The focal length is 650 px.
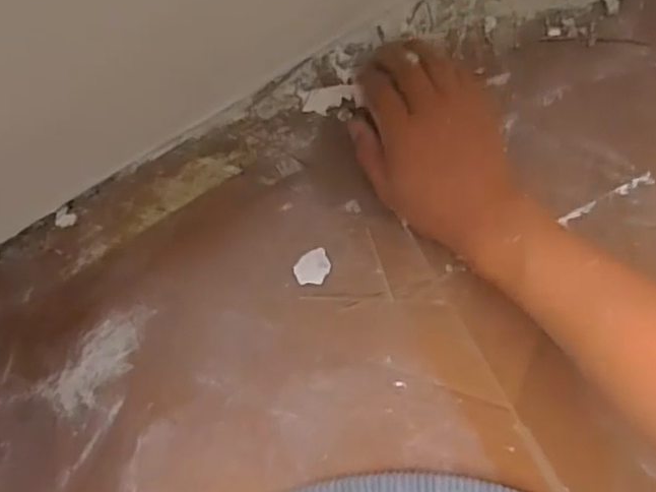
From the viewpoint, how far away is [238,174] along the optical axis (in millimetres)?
531

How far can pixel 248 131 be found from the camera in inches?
20.86

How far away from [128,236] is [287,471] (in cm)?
23.4

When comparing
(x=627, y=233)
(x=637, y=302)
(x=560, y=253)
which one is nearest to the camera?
(x=637, y=302)

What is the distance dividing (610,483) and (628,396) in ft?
0.728

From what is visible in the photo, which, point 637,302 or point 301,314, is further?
point 301,314

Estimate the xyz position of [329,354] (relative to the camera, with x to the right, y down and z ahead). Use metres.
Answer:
(0.001, 0.087, 0.519)

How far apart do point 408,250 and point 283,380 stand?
5.75 inches

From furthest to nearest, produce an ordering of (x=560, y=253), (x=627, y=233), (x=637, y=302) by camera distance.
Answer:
1. (x=627, y=233)
2. (x=560, y=253)
3. (x=637, y=302)

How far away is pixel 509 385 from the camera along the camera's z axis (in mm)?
517

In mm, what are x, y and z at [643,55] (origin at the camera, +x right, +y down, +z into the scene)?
(246, -149, 518)

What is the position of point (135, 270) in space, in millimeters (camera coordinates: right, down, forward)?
(-160, 21, 534)

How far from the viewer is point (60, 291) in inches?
21.10

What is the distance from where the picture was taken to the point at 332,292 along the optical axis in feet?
1.711

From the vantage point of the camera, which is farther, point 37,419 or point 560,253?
point 37,419

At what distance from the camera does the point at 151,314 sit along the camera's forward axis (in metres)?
0.533

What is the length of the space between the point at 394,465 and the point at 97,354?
0.264 metres

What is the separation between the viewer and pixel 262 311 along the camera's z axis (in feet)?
1.731

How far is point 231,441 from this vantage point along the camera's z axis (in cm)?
52.6

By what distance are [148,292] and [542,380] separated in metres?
0.349

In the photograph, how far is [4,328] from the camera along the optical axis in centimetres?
53.7

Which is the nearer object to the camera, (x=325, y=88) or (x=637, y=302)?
(x=637, y=302)

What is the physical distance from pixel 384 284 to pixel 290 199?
0.335 feet
